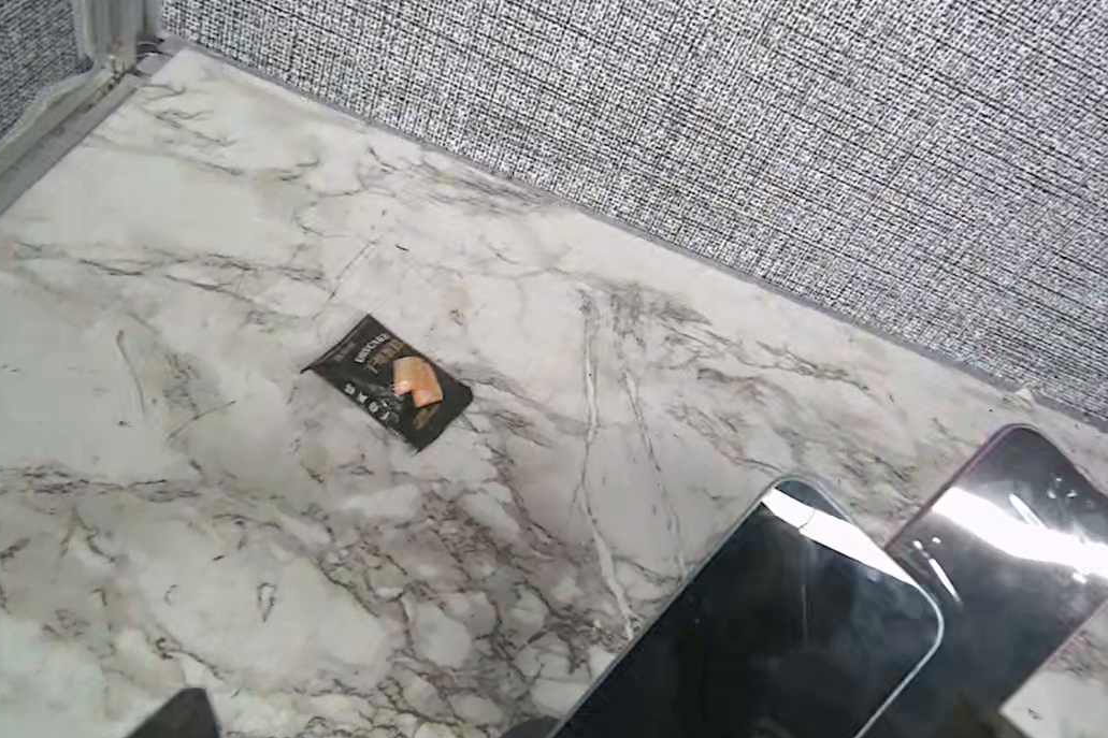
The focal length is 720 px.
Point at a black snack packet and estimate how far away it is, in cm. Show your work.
Position in the image: (372, 361)
Edges: (338, 342), (449, 424)
Size in the image = sqrt((449 - 338)**2 + (424 - 342)**2) = 138 px
Real size ~ 7.3 cm
Distance = focal length * real size / size in the image = 720 * 7.3 / 138 = 38.1 cm
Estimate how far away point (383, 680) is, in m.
0.314
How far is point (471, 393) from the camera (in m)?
0.417
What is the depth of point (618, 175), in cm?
59.3
